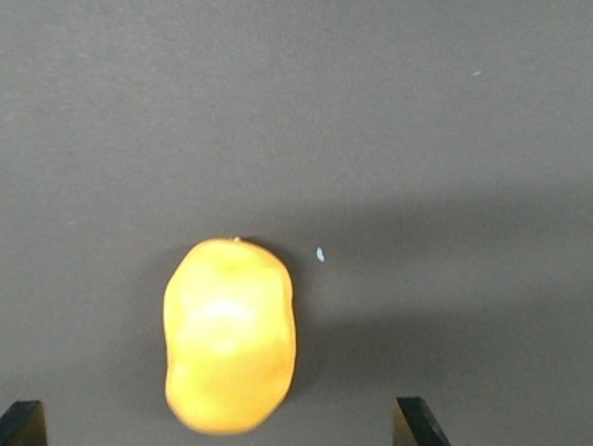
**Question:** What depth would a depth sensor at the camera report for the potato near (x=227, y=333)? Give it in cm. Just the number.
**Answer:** 26.1

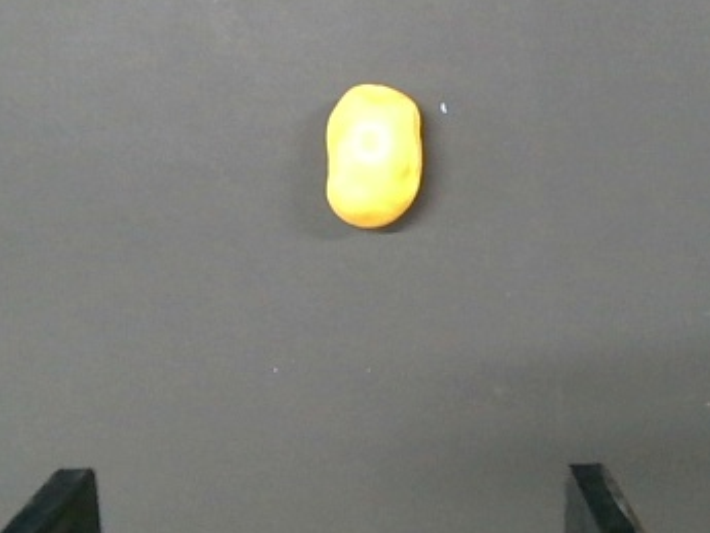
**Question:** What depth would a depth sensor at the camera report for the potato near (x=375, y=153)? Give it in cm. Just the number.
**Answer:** 49.7

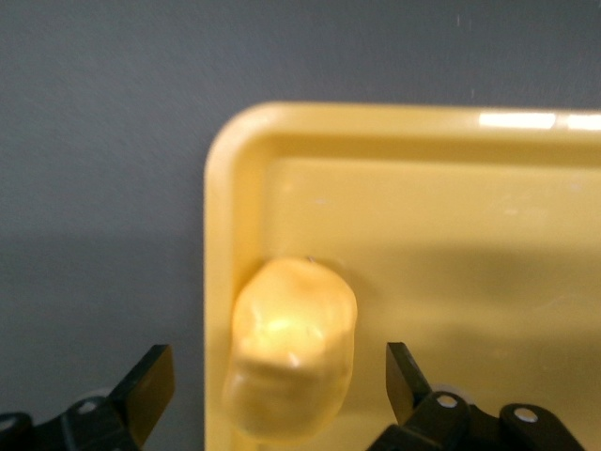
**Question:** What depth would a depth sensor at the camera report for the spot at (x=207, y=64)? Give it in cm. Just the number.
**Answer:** 20.4

